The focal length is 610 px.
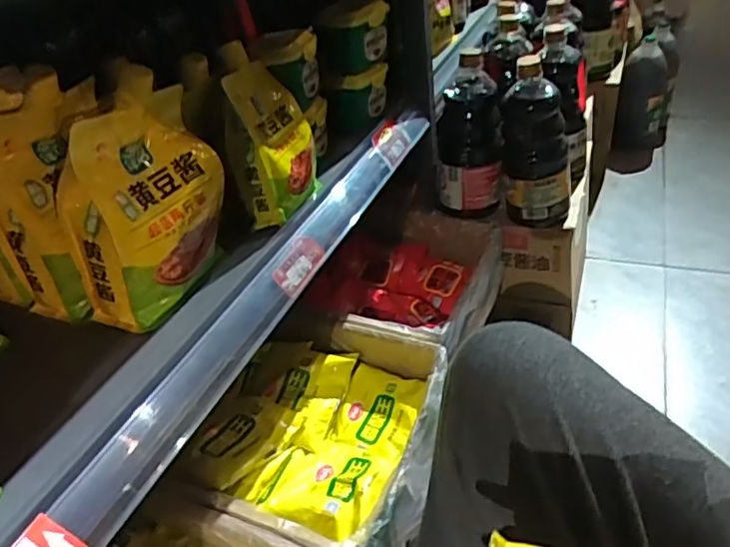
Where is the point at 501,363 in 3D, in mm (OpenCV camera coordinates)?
(100, 66, 437)

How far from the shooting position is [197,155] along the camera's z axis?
53.1cm

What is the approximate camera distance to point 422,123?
2.835 feet

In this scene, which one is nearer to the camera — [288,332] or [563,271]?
[288,332]

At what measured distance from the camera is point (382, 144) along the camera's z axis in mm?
812

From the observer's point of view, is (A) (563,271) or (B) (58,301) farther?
(A) (563,271)

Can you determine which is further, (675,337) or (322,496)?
(675,337)

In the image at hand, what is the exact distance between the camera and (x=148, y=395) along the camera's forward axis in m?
0.481

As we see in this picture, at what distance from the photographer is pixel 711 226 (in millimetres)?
1377

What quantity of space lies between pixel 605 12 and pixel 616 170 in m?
0.435

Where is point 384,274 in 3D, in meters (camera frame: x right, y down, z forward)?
(0.035, 0.003, 1.036)

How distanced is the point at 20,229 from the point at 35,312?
0.318 feet

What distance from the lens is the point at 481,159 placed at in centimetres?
95.1

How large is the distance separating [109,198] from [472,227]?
0.642m

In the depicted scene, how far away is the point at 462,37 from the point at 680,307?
670mm

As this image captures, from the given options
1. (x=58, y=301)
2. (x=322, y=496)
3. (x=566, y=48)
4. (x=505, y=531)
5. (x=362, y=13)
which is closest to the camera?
(x=505, y=531)

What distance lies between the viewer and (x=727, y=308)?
115.0cm

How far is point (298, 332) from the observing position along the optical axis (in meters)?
0.839

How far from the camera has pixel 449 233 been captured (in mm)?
1005

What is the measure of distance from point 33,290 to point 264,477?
309 millimetres

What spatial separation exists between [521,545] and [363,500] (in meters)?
0.380

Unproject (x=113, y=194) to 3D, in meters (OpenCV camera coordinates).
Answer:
(-0.191, -0.060, 0.467)

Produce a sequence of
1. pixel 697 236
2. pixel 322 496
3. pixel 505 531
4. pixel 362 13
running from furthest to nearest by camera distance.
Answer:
pixel 697 236 > pixel 362 13 > pixel 322 496 > pixel 505 531
